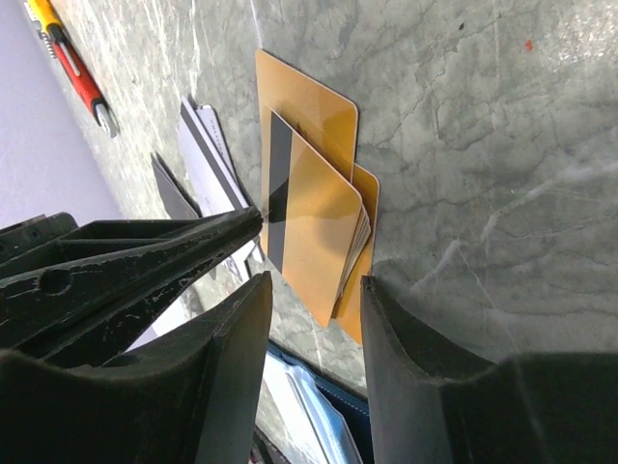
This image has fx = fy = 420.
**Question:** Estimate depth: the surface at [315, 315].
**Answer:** 20 centimetres

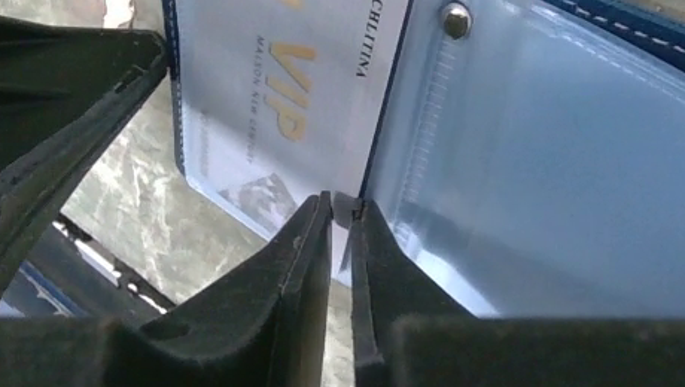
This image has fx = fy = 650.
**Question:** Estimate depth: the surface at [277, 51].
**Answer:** 14 centimetres

